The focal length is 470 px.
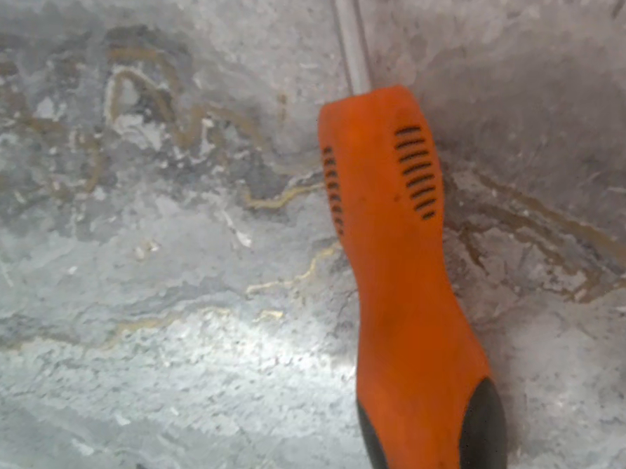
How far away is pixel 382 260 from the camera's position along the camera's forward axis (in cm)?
8.6

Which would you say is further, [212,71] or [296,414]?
[296,414]

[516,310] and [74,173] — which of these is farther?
[74,173]

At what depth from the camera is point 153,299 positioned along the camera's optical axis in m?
0.133

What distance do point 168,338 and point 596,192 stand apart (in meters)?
0.112

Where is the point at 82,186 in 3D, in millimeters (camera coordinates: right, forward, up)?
(-54, 129, 11)

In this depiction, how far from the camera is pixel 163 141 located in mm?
118

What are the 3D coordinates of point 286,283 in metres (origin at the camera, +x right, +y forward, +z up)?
(-0.005, 0.118, -0.011)

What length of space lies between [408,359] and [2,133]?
111 mm

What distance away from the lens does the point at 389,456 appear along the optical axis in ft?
0.295

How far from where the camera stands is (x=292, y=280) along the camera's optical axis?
0.118 metres

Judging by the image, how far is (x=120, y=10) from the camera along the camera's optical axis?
0.112 metres

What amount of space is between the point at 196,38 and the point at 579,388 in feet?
0.370

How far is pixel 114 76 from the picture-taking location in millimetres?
117

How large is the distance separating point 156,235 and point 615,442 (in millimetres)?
122

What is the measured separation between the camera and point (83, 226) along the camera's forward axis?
13.3cm

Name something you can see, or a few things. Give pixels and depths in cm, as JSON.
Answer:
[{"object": "screwdriver", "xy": [410, 286], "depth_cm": 8.6}]

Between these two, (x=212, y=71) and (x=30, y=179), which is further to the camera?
(x=30, y=179)
